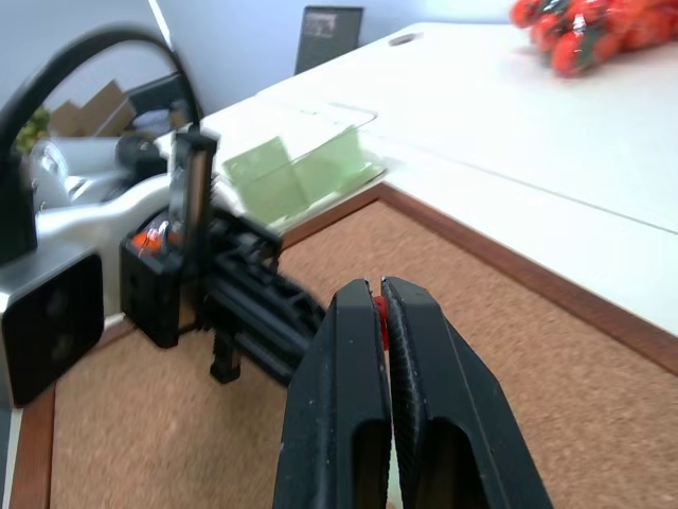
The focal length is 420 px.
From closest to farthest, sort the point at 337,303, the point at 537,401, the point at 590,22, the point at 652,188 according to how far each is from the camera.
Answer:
the point at 337,303
the point at 537,401
the point at 652,188
the point at 590,22

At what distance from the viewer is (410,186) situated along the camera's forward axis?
357 millimetres

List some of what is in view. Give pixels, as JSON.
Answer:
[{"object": "red pushpin", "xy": [381, 309]}]

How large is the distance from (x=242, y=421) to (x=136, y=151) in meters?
0.14

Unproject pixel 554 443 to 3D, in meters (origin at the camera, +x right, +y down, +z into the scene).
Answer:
(0.086, 0.073, 0.161)

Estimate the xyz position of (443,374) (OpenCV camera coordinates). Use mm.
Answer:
(18, 19, 66)

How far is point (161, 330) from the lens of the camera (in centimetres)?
15.3

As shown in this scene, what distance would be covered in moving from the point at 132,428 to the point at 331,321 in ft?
0.66

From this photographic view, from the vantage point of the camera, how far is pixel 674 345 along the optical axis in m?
0.18

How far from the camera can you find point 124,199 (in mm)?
160

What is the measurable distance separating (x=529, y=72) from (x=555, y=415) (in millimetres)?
450

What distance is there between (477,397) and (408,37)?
0.83 m

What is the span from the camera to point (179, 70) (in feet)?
0.50

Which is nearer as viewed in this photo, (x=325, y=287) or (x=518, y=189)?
(x=325, y=287)

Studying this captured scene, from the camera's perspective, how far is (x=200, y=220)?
152 millimetres

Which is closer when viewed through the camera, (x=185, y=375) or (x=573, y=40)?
(x=185, y=375)

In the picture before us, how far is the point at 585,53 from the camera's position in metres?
0.43

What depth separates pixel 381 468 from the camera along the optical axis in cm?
6.2
